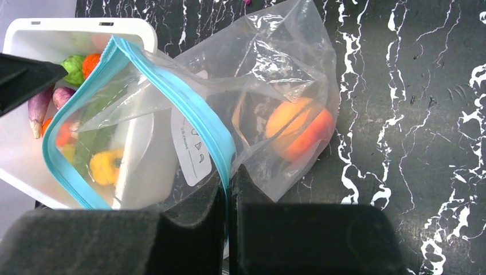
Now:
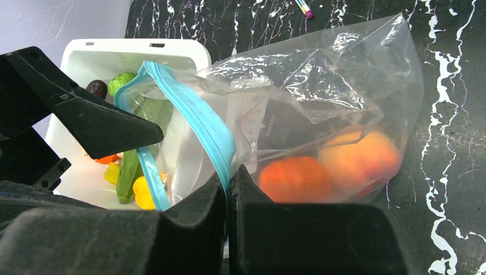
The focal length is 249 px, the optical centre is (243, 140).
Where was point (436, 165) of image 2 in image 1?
[345, 123]
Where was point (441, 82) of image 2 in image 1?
[347, 57]
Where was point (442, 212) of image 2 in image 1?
[348, 160]
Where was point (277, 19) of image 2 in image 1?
[221, 4]
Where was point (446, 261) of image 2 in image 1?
[352, 196]
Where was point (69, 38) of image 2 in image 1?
[12, 17]
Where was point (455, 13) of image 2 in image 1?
[356, 2]
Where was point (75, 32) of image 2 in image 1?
[17, 12]
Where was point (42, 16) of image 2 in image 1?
out of view
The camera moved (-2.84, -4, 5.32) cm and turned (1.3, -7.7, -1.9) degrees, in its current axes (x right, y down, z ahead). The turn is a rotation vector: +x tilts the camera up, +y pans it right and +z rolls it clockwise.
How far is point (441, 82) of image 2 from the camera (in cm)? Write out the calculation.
In image 1: (347, 57)
Lens distortion: small
Corrected for the turn = (347, 57) rotated by (-1.3, 7.7, 1.9) degrees = (391, 62)
Disparity in x = 391 - 441 = -50 px
Pixels from centre = 391 - 243 = 148 px
Depth = (focal length * move right - pixels from centre * move ahead) / disparity = (249 * (-2.84) - 148 * 5.32) / (-50) = (-707.16 - 787.36) / (-50) = -1494.52 / (-50) = 29.9 cm
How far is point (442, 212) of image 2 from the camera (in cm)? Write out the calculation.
In image 1: (348, 160)
Lens distortion: small
Corrected for the turn = (348, 160) rotated by (-1.3, 7.7, 1.9) degrees = (389, 172)
Disparity in x = 389 - 442 = -53 px
Pixels from centre = 389 - 243 = 146 px
Depth = (focal length * move right - pixels from centre * move ahead) / disparity = (249 * (-2.84) - 146 * 5.32) / (-53) = (-707.16 - 776.72) / (-53) = -1483.88 / (-53) = 28.0 cm
